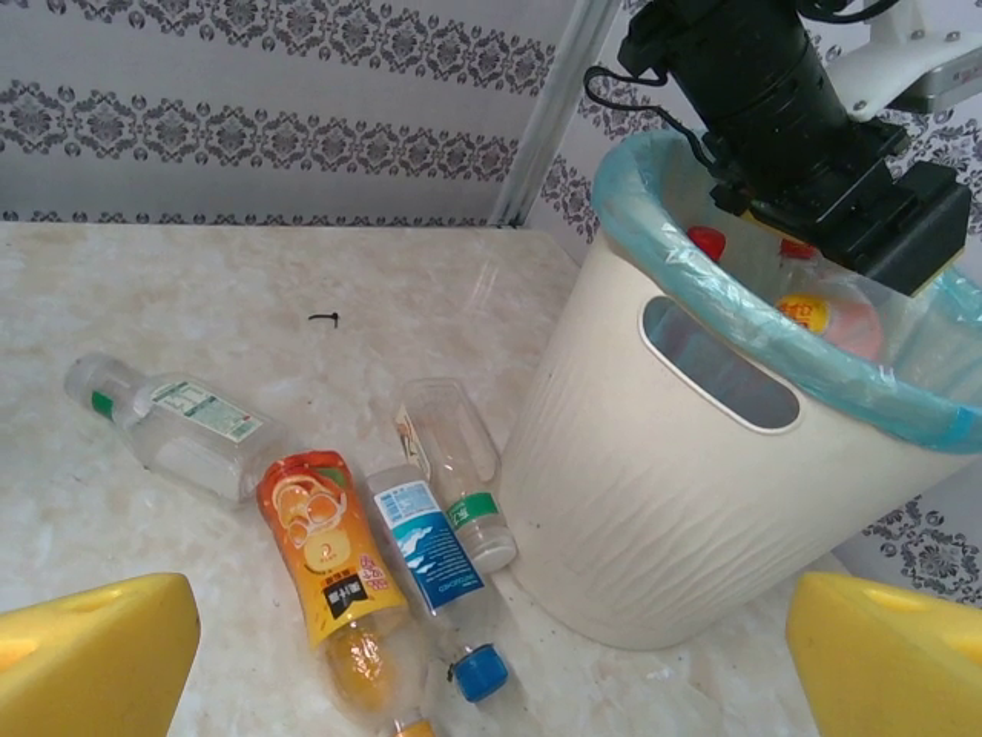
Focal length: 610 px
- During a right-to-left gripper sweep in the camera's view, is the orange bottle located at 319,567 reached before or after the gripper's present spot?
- After
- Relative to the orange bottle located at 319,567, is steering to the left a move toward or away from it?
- Toward
